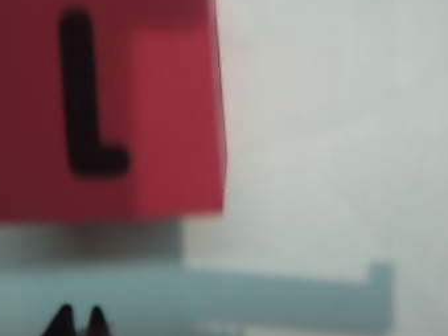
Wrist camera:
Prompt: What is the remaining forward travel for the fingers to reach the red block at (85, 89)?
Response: Roughly 0.03 meters.

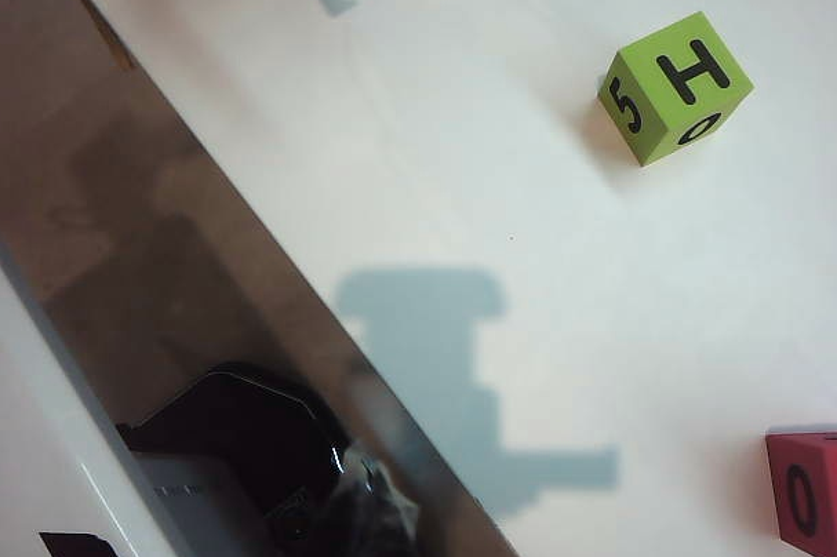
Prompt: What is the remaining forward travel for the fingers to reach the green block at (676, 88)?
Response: Roughly 0.25 meters.

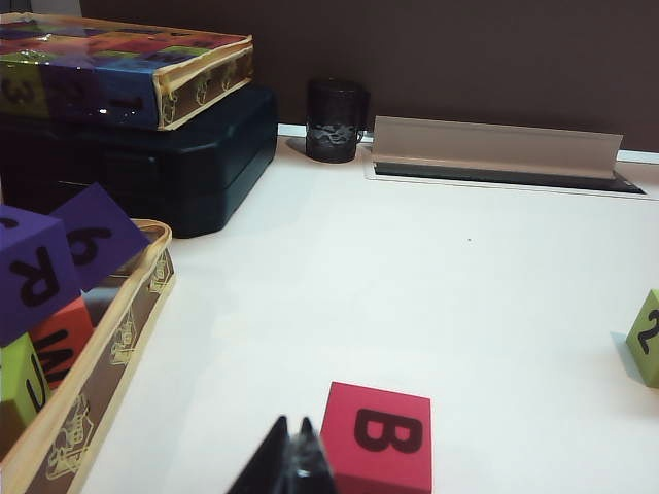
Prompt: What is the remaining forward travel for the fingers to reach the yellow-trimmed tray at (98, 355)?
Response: Roughly 0.13 meters.

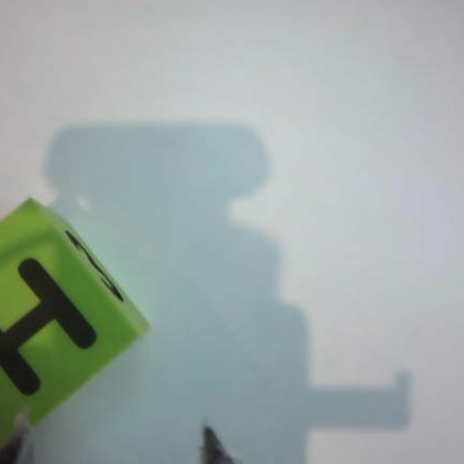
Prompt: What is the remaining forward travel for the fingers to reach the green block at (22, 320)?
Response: Roughly 0.04 meters.

